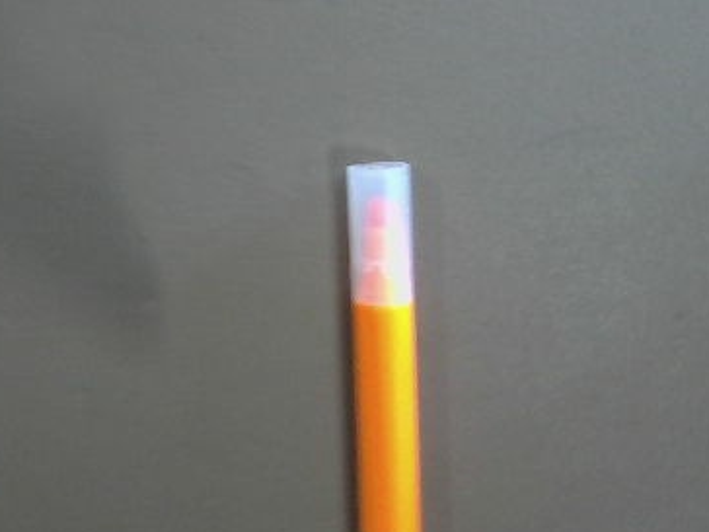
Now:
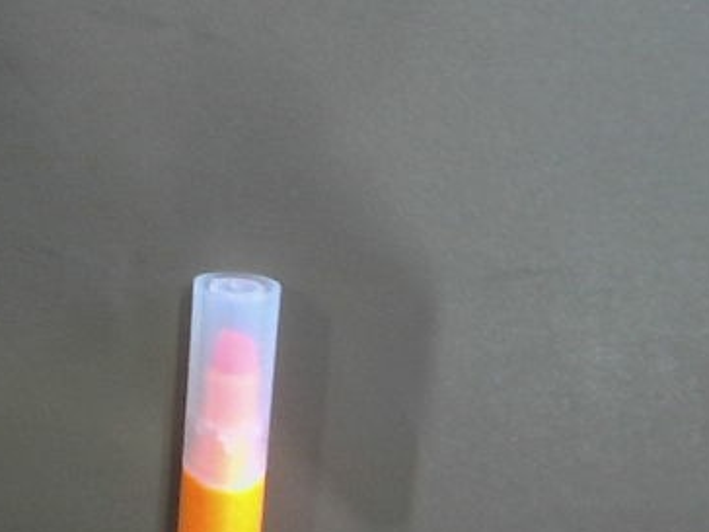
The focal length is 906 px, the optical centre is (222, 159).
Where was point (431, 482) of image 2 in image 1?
[523, 288]
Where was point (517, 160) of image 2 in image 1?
[549, 56]
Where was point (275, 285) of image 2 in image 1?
[404, 164]
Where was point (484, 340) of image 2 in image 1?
[544, 183]
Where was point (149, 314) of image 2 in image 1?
[317, 200]
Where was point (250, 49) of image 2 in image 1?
[363, 6]
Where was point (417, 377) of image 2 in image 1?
[504, 215]
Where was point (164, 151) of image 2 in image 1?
[314, 84]
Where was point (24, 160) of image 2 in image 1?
[219, 105]
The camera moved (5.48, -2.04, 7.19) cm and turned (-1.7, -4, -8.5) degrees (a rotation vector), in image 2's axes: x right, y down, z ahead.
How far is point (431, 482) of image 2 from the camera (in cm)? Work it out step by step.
In image 1: (523, 288)
Lens distortion: small
Without the rotation = (523, 288) rotated by (1.7, 4, 8.5) degrees = (572, 312)
Parallax in y = 312 − 482 = -170 px
Pixels from centre = 312 − 159 = 153 px
Depth = (focal length × move down − pixels from centre × move ahead) ÷ parallax = (906 × (-2.04) − 153 × 7.19) ÷ (-170) = (-1848.24 − 1100.07) ÷ (-170) = -2948.31 ÷ (-170) = 17.3 cm
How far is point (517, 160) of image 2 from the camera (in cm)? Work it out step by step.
In image 1: (549, 56)
Lens distortion: small
Without the rotation = (549, 56) rotated by (1.7, 4, 8.5) degrees = (638, 81)
Parallax in x = 638 − 517 = 121 px
Pixels from centre = 638 − 222 = 416 px
Depth = (focal length × move right − pixels from centre × move ahead) ÷ parallax = (906 × 5.48 − 416 × 7.19) ÷ 121 = (4964.88 − 2991.04) ÷ 121 = 1973.84 ÷ 121 = 16.3 cm
